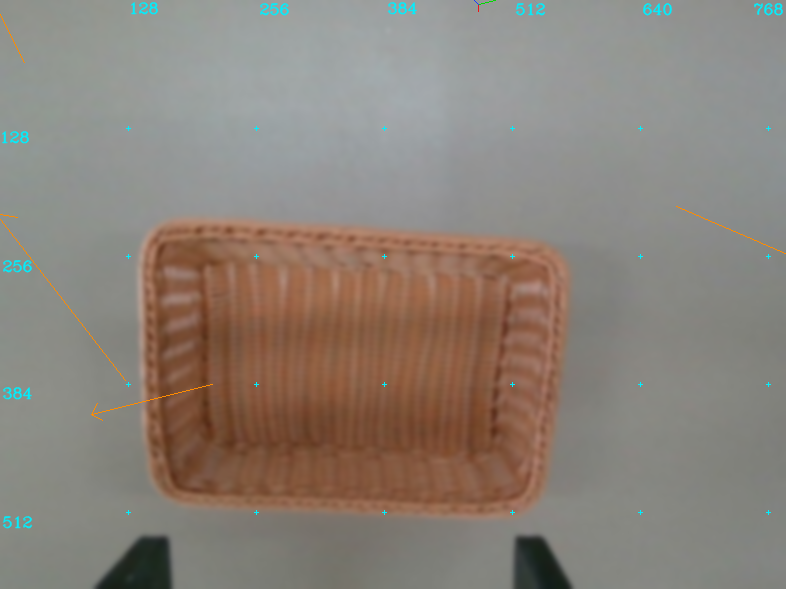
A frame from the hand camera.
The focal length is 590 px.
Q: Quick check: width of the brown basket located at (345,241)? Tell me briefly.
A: roughly 24 cm
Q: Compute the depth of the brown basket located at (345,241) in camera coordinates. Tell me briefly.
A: I'd estimate 46 cm.
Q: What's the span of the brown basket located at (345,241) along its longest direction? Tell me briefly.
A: Maybe 34 cm.
